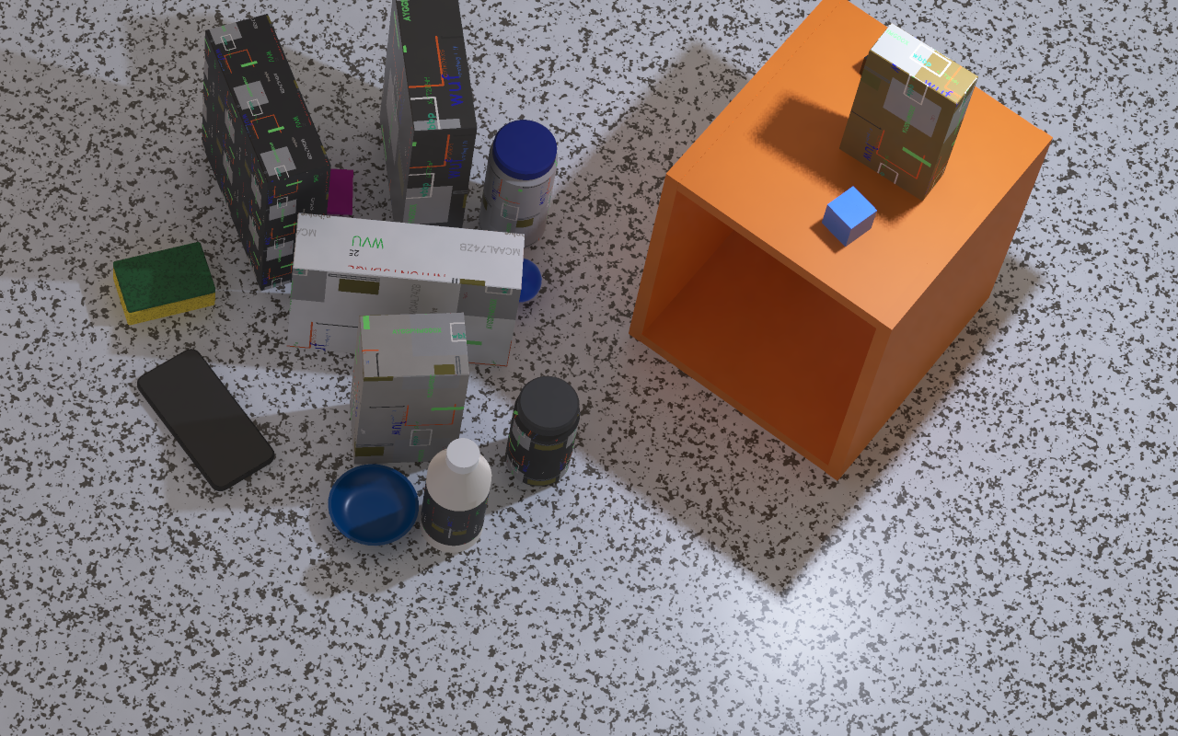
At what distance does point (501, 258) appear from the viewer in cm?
352.5

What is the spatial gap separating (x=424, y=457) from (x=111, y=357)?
0.31 m

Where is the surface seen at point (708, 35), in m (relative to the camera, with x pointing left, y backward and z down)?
(-0.120, -3.853, -0.336)

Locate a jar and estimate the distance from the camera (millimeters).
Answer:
(519, 180), 3595 millimeters

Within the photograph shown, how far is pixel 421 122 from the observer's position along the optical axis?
3494 millimetres

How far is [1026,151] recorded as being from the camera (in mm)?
3471

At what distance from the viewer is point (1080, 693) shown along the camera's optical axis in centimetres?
354.5

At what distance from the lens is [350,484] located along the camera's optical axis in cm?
355.6

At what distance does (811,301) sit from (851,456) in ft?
0.58

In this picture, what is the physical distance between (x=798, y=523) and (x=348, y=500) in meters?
0.42

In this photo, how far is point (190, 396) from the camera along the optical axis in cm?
358.5

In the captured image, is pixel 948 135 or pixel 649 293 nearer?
pixel 948 135

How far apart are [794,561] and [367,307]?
0.47 meters

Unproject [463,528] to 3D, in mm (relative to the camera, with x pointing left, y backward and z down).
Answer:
(115, -3503, 147)

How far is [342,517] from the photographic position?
354.4 cm

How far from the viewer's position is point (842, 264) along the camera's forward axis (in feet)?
11.13

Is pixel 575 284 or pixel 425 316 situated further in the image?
pixel 575 284
